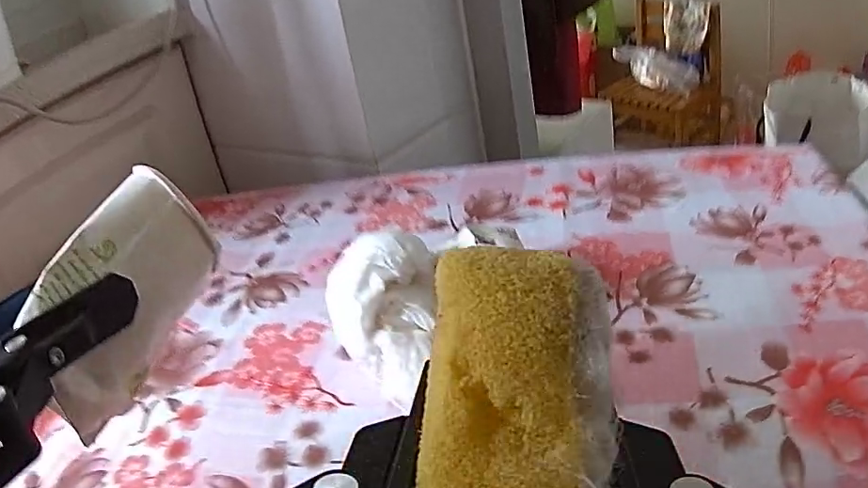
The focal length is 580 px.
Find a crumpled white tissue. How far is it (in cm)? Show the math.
Pixel: (384, 304)
Opposite edges: (378, 380), (381, 230)
Apparent span = √((381 - 378)² + (380 - 230)²) = 150 px
Physical span ≈ 8.3 cm
Distance from the camera = focal length × physical span / apparent span = 580 × 8.3 / 150 = 32.1 cm
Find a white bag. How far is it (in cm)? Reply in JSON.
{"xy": [821, 116], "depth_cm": 136.4}
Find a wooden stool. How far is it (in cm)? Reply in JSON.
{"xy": [698, 117], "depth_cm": 172.7}
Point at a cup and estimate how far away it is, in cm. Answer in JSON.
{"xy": [130, 266], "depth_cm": 16.6}
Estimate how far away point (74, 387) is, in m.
0.145
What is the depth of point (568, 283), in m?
0.095
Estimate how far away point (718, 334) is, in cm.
32.3
